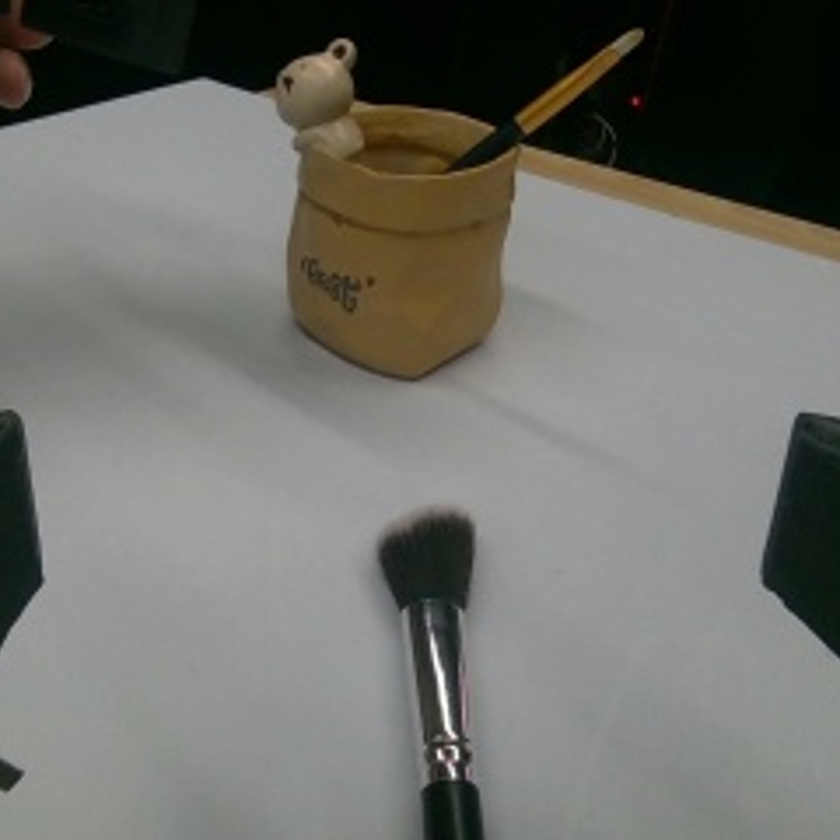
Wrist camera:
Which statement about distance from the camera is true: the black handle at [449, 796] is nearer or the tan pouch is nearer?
the black handle is nearer
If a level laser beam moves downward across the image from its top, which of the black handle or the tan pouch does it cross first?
the tan pouch
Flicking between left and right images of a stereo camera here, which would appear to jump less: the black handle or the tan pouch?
the tan pouch
